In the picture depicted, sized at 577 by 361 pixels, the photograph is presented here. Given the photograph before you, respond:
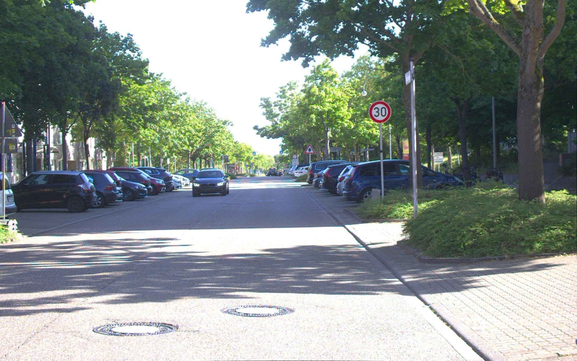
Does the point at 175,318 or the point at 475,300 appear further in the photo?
the point at 475,300

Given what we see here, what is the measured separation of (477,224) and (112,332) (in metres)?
7.42

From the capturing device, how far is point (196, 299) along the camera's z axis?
12.0 metres

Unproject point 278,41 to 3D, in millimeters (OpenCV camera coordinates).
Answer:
(-225, -3741, 28680)

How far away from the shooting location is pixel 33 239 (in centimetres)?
2358

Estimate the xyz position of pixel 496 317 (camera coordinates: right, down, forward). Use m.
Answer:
(2.11, 1.40, 10.33)

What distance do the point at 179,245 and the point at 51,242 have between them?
3.48 m

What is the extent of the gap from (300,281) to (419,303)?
2543 mm

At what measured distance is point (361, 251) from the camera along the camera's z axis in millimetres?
19225

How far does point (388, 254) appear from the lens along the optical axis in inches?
694

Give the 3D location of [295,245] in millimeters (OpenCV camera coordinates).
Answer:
(173, 1351, 20570)

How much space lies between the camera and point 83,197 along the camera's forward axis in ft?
121

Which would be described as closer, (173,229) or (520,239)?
(520,239)

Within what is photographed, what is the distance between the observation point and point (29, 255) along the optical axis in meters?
18.7

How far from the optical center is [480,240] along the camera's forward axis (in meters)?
15.2

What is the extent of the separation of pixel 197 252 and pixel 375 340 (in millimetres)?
9689

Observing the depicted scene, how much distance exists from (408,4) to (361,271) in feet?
70.5

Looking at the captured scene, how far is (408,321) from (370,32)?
20.7m

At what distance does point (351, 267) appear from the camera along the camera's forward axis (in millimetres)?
15916

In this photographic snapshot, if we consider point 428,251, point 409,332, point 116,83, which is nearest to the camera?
point 409,332

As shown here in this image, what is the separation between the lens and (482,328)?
32.1 feet

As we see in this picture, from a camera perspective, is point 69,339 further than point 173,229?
No

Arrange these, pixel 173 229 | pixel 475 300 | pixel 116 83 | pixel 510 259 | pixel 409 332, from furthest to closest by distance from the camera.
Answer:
1. pixel 116 83
2. pixel 173 229
3. pixel 510 259
4. pixel 475 300
5. pixel 409 332
